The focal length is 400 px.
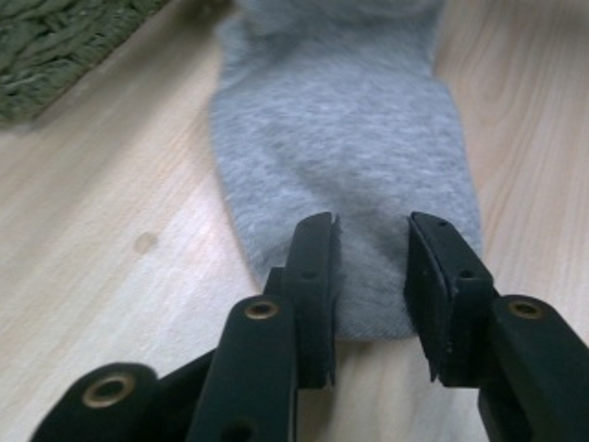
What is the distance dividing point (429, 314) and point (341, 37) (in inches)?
4.47

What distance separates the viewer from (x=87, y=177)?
0.120 meters

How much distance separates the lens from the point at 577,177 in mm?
139

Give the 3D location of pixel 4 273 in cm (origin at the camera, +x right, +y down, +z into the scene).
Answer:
(-7.2, 1.3, 10.6)

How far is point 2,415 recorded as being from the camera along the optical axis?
0.092m

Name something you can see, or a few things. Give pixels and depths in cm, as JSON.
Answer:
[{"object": "grey sock", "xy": [348, 139], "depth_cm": 11.5}]

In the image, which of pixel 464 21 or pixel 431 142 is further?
pixel 464 21

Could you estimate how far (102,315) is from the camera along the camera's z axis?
103 mm

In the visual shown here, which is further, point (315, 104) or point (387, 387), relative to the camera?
point (315, 104)

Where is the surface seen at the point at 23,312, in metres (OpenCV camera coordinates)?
(-0.065, 0.022, 0.102)

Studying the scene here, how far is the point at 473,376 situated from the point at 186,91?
0.120 m

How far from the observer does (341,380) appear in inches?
3.96

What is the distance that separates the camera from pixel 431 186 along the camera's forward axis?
0.110m

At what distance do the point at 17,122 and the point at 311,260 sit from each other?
0.101 meters

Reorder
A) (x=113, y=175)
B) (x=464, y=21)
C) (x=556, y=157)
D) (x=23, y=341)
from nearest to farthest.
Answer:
(x=23, y=341)
(x=113, y=175)
(x=556, y=157)
(x=464, y=21)

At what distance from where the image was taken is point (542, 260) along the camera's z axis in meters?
0.122

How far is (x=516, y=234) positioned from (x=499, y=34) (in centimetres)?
10.3

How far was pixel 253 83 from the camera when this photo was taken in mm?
129
